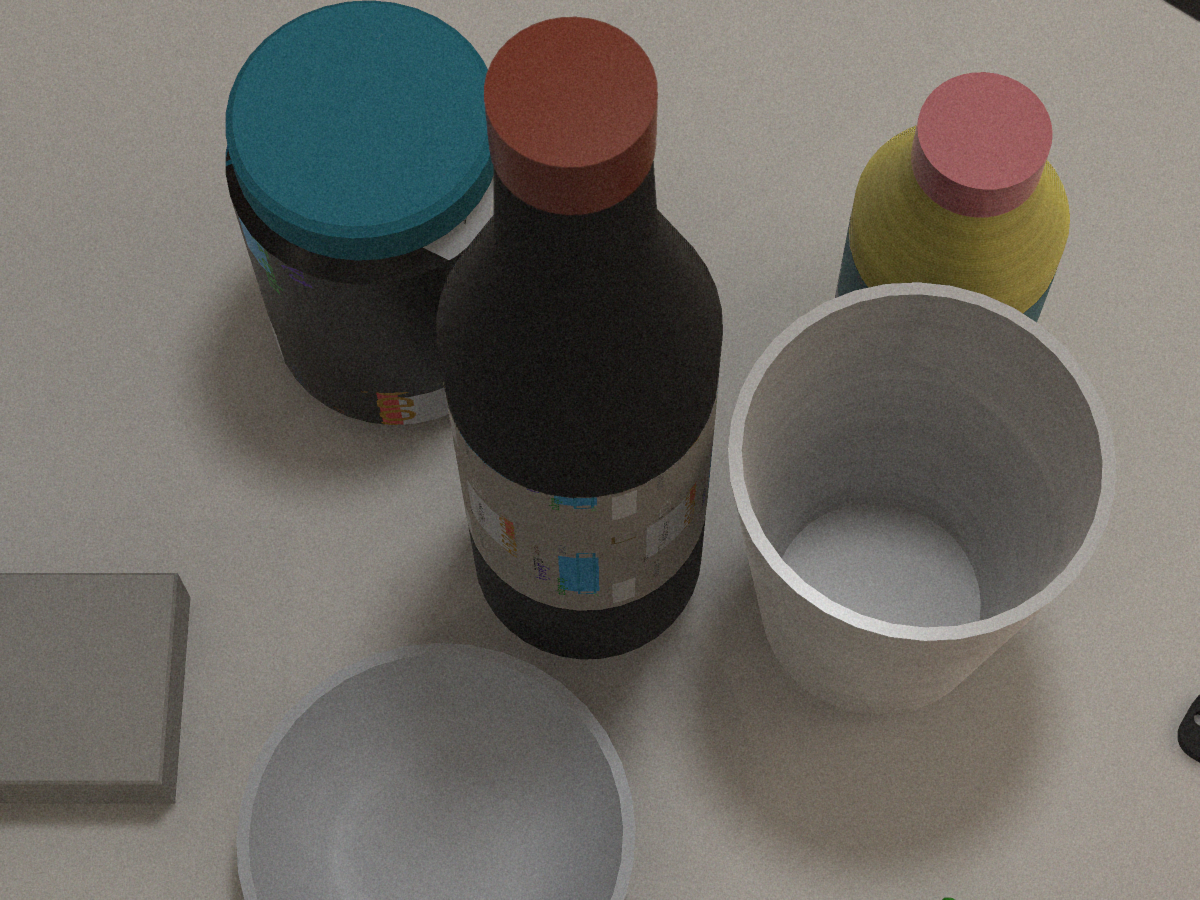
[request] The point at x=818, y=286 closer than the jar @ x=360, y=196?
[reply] no
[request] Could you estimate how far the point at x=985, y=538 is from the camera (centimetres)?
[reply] 59.6
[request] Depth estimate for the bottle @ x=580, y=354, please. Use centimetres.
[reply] 45.5
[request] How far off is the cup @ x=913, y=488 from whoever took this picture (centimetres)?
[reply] 60.6
